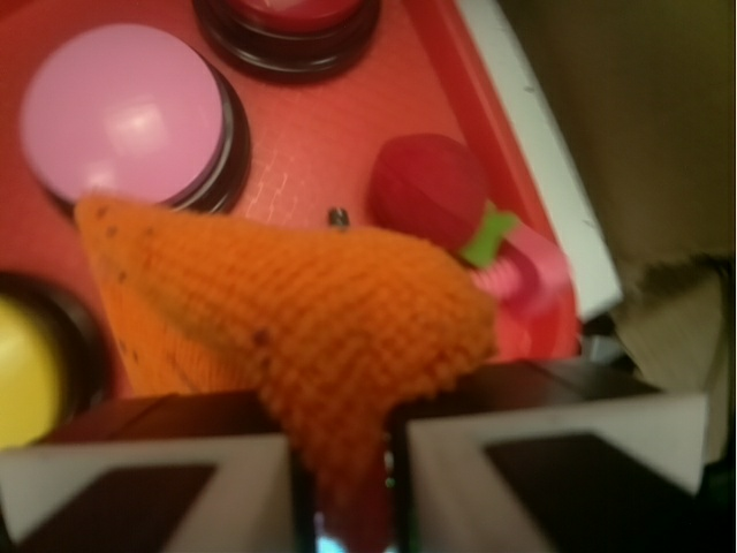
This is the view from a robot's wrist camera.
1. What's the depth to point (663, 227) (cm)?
roughly 18.3cm
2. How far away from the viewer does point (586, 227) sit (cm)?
roughly 21.0cm
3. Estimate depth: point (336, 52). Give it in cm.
roughly 16.6cm
